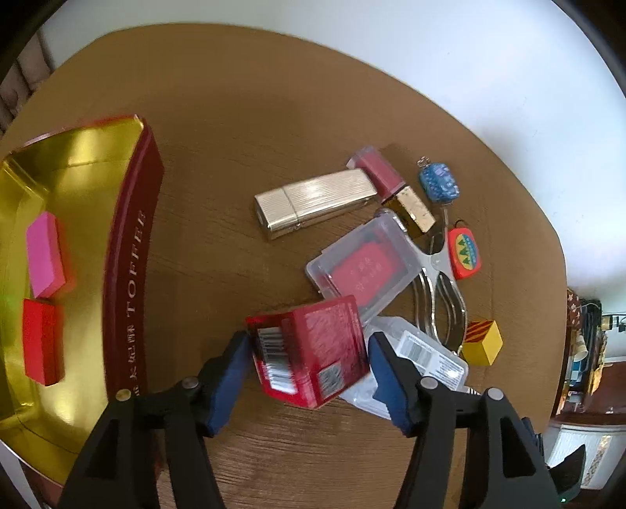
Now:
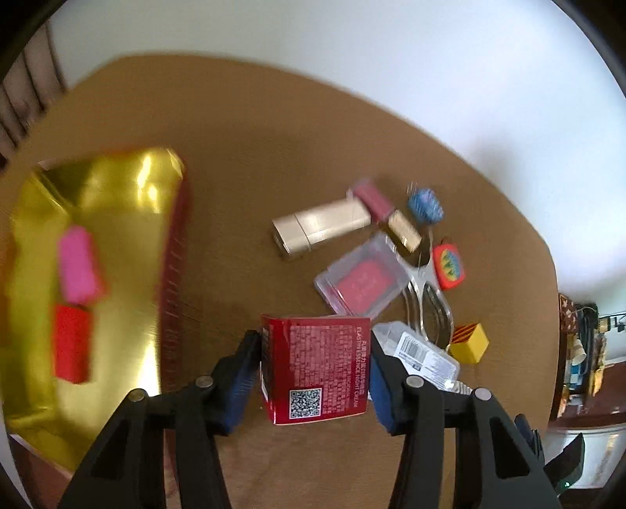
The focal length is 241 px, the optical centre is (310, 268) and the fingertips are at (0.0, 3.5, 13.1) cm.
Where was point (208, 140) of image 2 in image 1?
[185, 107]
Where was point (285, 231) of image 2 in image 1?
[269, 207]
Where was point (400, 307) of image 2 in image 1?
[408, 299]
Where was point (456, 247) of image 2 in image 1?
[472, 232]
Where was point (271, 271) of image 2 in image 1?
[253, 254]
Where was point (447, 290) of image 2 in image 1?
[462, 280]
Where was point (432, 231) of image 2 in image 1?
[448, 212]
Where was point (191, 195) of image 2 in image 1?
[163, 169]
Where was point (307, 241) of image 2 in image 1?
[295, 218]
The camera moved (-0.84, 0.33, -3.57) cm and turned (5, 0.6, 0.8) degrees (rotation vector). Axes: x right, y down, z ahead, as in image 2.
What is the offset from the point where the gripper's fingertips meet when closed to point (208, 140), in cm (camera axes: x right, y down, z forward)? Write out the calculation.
In image 1: (185, 107)
Lens distortion: too large to triangulate
Depth by eye ≈ 19.8 cm
Right of the camera ≈ -10.0 cm
Down from the camera ≈ -12.6 cm
From the fingertips = (right, down, depth) − fingertips = (-10.0, -12.6, 19.8) − (0.0, 3.5, 13.1) = (-10.0, -16.1, 6.7) cm
Would closing now pinch that exact spot? no
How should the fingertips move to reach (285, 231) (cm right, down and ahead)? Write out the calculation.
In image 1: (269, 207)
Lens distortion: small
Corrected for the turn = (269, 207) rotated by (-5, -0.6, -0.8) degrees = (266, 229)
Shift in x = 266 − 285 = -19 px
Pixels from centre = 266 − 310 = -44 px
Depth = (focal length × move right − pixels from centre × move ahead) / shift = (241 × (-0.84) − (-44) × (-3.57)) / (-19) = (-202.44 − 157.08) / (-19) = -359.52 / (-19) = 18.9 cm
Right of the camera = (x − centre x) × depth / focal length = (285 − 310) × 18.9 / 241 = -2.0 cm
Down from the camera = (y − centre y) × depth / focal length = (231 − 268) × 18.9 / 241 = -2.9 cm
From the fingertips = (right, down, depth) − fingertips = (-2.0, -2.9, 18.9) − (0.0, 3.5, 13.1) = (-2.0, -6.4, 5.8) cm
Would closing now pinch that exact spot? no
